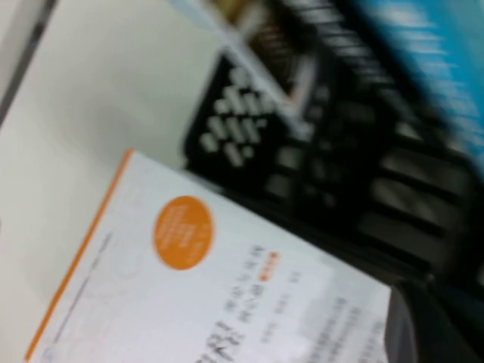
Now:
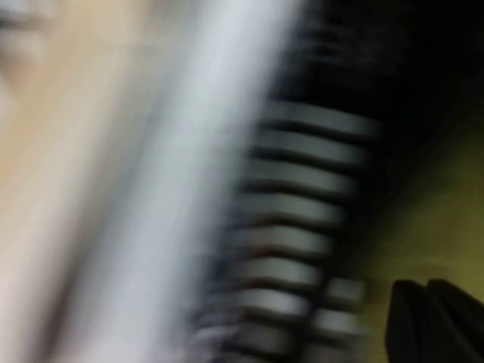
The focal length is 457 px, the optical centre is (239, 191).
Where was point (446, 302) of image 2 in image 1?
on the gripper
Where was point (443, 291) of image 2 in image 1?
on the gripper
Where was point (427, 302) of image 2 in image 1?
on the gripper
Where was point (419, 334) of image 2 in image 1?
on the gripper
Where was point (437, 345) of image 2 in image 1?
on the gripper
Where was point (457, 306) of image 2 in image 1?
on the gripper
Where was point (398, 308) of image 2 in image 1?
on the gripper
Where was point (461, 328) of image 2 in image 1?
on the gripper
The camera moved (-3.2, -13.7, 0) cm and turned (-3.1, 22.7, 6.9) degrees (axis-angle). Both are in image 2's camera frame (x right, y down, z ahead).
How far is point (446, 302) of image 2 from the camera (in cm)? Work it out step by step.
Match in image 1: it moves with the camera, so can't triangulate
Estimated depth ≈ 10.2 cm
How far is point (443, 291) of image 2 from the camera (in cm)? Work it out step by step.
Match in image 1: it moves with the camera, so can't triangulate
Estimated depth ≈ 11.0 cm
